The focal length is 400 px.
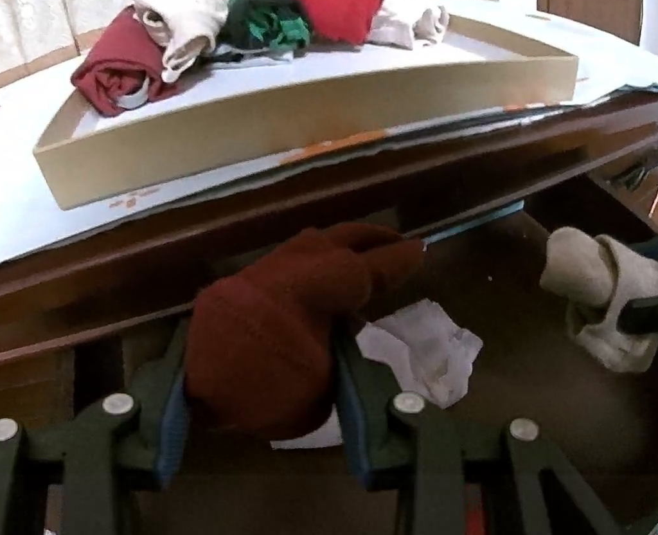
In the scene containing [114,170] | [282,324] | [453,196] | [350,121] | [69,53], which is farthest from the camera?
[69,53]

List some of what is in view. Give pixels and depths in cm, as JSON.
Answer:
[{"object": "dark red rolled underwear", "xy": [275, 323], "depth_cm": 9.1}, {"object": "open wooden drawer", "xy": [554, 375], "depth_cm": 23.4}, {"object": "shallow tan box", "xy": [308, 136], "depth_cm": 15.6}]

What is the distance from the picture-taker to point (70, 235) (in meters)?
0.12

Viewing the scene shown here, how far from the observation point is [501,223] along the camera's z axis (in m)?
0.36

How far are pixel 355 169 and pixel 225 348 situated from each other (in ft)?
0.31

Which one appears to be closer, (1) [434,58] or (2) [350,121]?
(2) [350,121]

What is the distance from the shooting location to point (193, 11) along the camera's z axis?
8.00 inches

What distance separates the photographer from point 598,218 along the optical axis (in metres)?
0.28

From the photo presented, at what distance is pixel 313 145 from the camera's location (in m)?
0.16

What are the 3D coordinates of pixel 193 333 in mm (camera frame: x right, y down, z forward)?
(-32, 17, 91)

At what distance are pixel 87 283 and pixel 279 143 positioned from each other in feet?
0.31

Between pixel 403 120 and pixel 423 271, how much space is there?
0.17 meters

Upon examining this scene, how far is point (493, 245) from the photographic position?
337mm

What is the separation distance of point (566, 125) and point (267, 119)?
0.578 feet

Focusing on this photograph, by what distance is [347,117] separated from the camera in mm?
157

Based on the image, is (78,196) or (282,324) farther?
(78,196)

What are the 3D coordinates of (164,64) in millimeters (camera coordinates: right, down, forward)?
(-98, -124, 201)

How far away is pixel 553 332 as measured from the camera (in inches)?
10.32
